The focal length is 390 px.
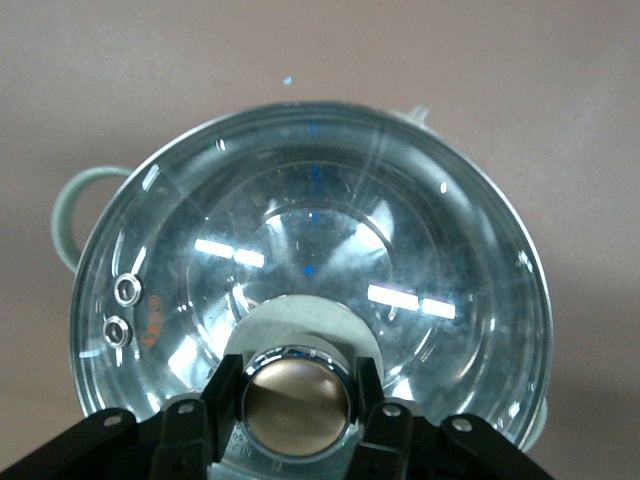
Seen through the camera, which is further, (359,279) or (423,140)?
(359,279)

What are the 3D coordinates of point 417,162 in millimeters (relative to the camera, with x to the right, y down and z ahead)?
(50, -44, 206)

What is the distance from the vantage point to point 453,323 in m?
0.228

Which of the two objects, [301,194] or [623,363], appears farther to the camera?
[623,363]

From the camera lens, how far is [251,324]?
0.559 ft

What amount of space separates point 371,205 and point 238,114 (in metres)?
0.090

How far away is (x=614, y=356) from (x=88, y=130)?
494 millimetres

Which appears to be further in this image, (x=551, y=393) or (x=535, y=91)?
(x=551, y=393)

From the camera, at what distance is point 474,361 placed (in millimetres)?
221

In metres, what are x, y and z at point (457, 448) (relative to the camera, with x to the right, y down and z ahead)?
(0.035, 0.054, 0.101)

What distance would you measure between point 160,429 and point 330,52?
28.4cm

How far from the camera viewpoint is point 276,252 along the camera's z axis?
0.239 m

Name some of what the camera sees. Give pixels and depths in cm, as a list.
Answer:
- copper-coloured knob [296, 399]: 14.1 cm

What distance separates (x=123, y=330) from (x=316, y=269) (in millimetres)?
115

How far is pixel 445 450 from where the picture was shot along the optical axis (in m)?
0.105

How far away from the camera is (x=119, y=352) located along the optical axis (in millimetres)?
211

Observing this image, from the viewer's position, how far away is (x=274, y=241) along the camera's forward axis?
0.238 meters

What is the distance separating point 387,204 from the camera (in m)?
0.227
